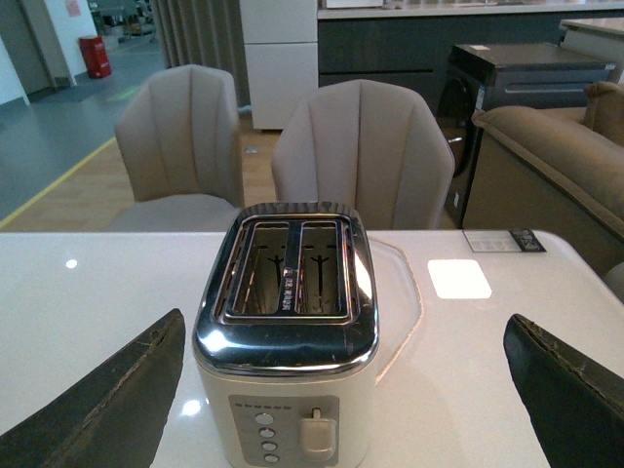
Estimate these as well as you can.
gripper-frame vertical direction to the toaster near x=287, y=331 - Down.
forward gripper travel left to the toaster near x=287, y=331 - 0.14 m.
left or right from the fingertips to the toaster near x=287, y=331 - Left.
